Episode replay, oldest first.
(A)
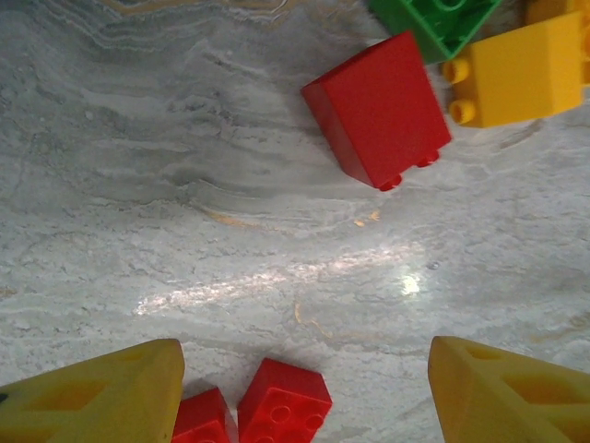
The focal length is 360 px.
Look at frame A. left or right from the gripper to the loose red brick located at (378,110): Right.
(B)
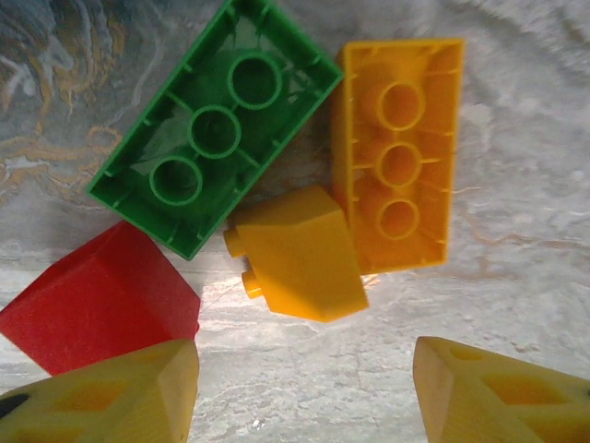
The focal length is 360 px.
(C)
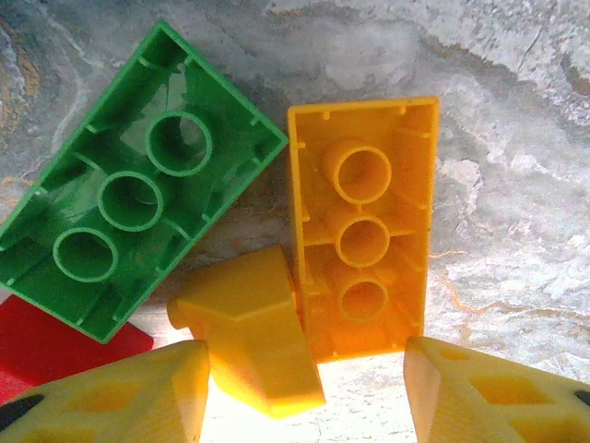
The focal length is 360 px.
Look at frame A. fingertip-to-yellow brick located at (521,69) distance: 120 mm.
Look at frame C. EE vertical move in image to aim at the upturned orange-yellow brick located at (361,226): Up.
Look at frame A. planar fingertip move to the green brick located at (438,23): 45 mm right / 80 mm up.
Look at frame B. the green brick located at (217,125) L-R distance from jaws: 24 mm left.
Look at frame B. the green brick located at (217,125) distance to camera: 96 mm.
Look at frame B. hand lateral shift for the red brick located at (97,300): 52 mm left.
